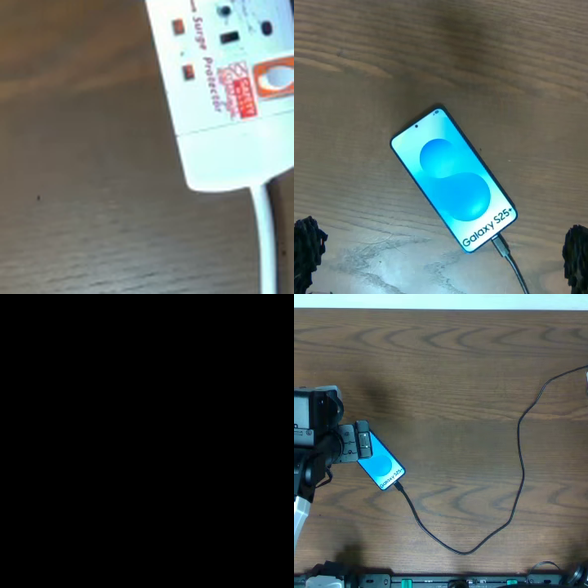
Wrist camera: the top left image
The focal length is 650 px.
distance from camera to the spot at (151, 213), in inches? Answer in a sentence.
The spot at (151, 213) has a depth from the camera of 13.9 inches.

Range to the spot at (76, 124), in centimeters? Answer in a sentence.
The z-distance from the camera to the spot at (76, 124) is 35.6 centimeters.

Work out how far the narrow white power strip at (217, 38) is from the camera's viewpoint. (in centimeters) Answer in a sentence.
In this image, the depth of the narrow white power strip at (217, 38) is roughly 31.1 centimeters.

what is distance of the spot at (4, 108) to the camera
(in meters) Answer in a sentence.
In camera coordinates, the spot at (4, 108) has a depth of 0.364 meters.

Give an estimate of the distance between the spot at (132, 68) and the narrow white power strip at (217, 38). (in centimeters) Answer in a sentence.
A straight line from the spot at (132, 68) to the narrow white power strip at (217, 38) would be 5.5 centimeters long.

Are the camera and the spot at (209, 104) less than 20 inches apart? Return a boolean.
True

